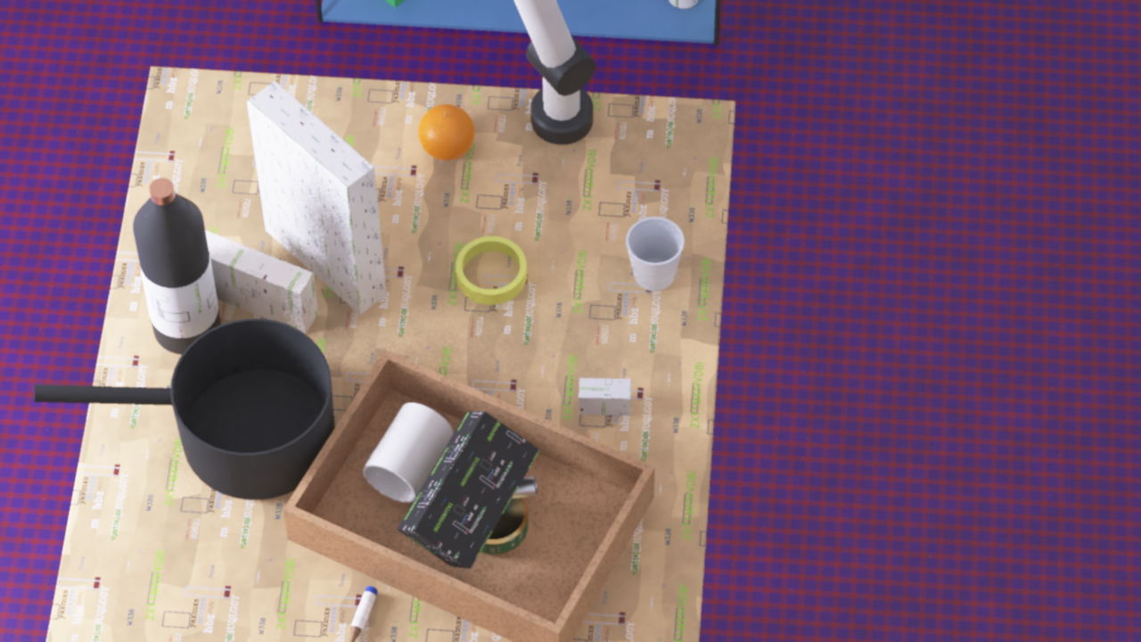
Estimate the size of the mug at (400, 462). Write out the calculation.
Real span ≈ 12.4 cm
Opposite edges: (382, 493), (432, 410)
Apparent span = √((432 - 382)² + (493 - 410)²) = 97 px
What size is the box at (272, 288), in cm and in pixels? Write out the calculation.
Real span ≈ 14.5 cm
Opposite edges: (211, 264), (316, 306)
Apparent span = √((316 - 211)² + (306 - 264)²) = 113 px
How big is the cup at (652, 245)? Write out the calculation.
Real span ≈ 9.2 cm
Opposite edges: (641, 286), (661, 217)
Apparent span = √((661 - 641)² + (286 - 217)²) = 72 px
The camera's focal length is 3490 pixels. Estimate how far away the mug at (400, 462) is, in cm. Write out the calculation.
Depth = focal length × real span / apparent span = 3490 × 12.4 / 97 = 446.1 cm
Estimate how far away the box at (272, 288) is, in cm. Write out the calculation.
Depth = focal length × real span / apparent span = 3490 × 14.5 / 113 = 447.8 cm
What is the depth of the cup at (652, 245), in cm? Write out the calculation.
Depth = focal length × real span / apparent span = 3490 × 9.2 / 72 = 445.9 cm
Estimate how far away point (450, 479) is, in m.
4.22
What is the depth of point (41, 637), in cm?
510.5
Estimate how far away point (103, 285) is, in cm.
543.9
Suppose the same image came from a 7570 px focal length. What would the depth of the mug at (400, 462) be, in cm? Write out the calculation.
Depth = focal length × real span / apparent span = 7570 × 12.4 / 97 = 967.7 cm
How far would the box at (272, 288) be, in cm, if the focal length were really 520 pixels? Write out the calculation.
Depth = focal length × real span / apparent span = 520 × 14.5 / 113 = 66.7 cm
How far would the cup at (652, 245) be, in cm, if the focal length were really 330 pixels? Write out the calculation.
Depth = focal length × real span / apparent span = 330 × 9.2 / 72 = 42.2 cm
